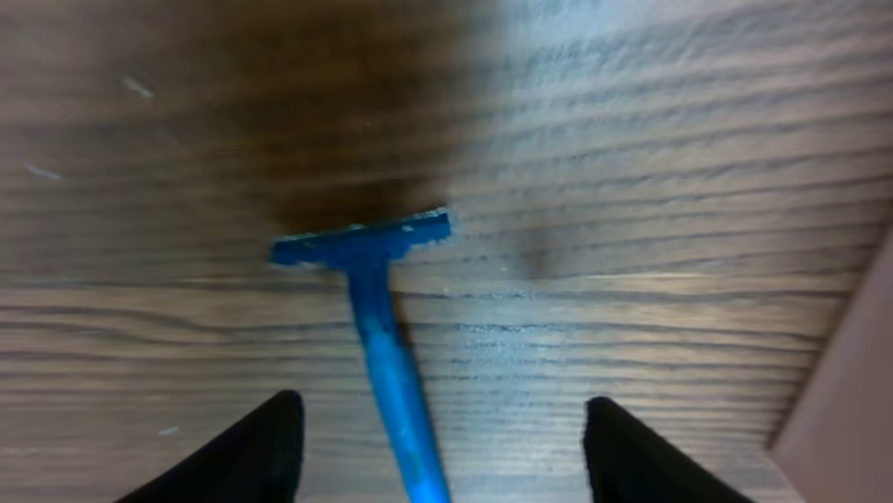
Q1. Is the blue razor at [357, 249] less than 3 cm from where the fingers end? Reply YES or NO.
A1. NO

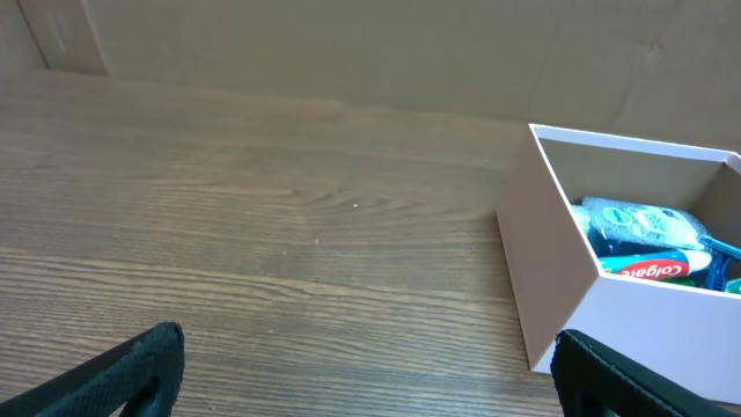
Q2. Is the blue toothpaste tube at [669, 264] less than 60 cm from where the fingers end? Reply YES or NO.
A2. YES

